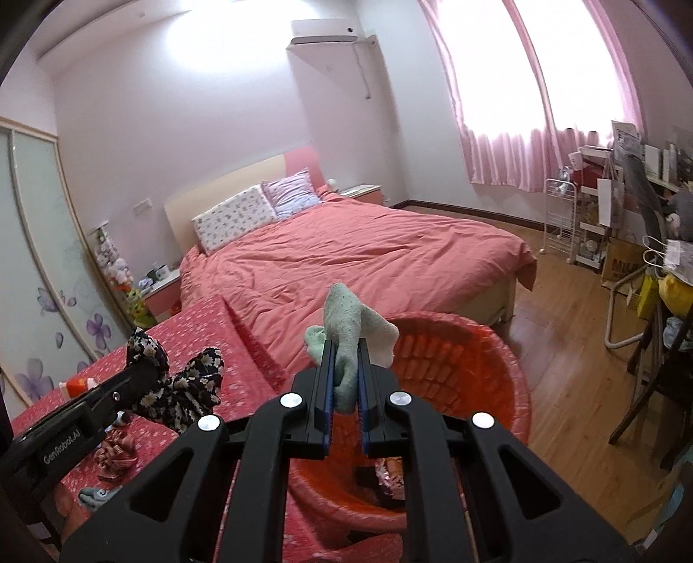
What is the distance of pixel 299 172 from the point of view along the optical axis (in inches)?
88.30

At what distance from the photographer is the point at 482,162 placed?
193.2 cm

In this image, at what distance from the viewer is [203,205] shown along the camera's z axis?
1.928 m

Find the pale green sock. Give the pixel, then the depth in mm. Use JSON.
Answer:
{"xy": [346, 328], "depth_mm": 109}

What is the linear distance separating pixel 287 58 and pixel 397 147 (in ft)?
5.319

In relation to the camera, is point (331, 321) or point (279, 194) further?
point (279, 194)

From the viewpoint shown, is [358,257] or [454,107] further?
[454,107]

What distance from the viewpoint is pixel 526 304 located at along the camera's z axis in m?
1.184

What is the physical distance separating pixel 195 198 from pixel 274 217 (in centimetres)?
71.9

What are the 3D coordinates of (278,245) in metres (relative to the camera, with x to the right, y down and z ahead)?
(-0.423, -0.229, 1.598)

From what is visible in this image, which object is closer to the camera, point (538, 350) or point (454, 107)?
point (538, 350)

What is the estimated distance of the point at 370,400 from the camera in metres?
0.076

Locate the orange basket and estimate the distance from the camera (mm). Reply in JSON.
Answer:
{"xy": [515, 389], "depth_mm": 203}

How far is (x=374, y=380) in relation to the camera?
87 mm

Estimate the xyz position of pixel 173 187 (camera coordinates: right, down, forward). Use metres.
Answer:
(-1.476, -0.805, 1.812)

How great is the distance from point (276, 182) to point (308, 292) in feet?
5.121

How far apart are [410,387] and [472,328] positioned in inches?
6.48

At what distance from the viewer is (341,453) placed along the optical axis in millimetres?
354

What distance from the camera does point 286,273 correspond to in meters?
1.197
